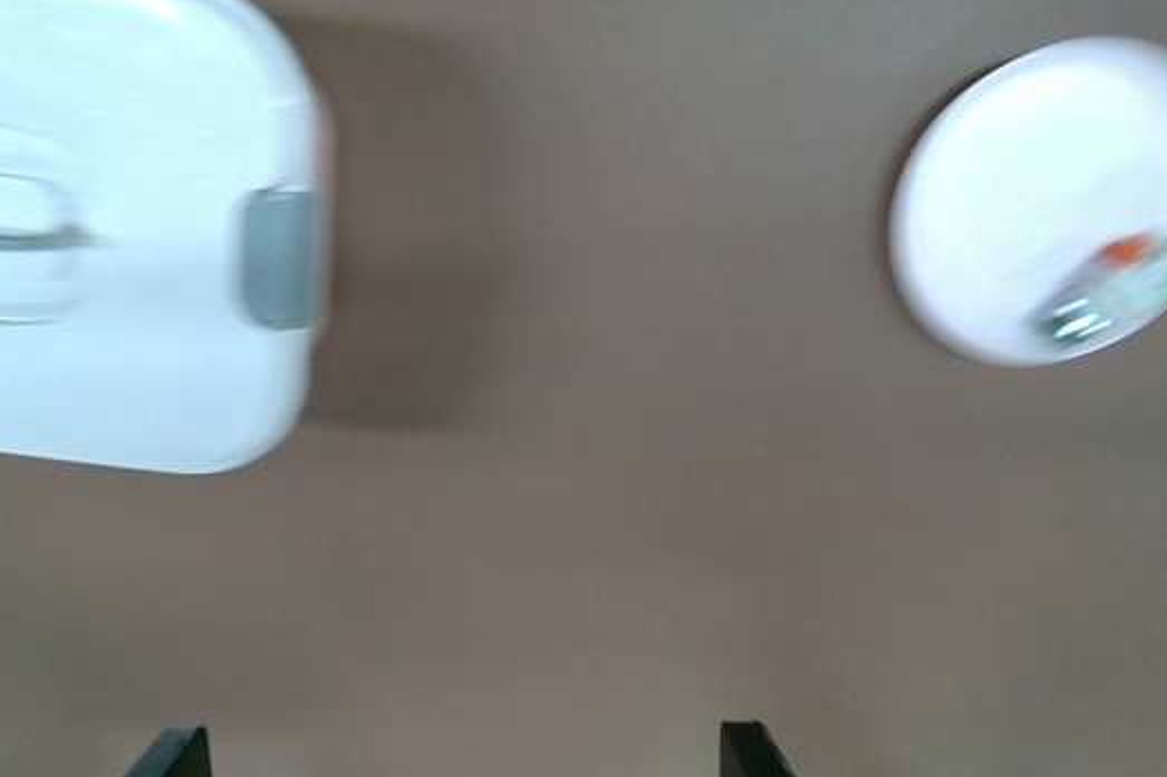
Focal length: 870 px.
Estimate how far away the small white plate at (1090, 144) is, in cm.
53.4
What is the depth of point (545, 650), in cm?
64.8
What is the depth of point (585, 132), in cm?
53.2
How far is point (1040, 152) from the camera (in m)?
0.51
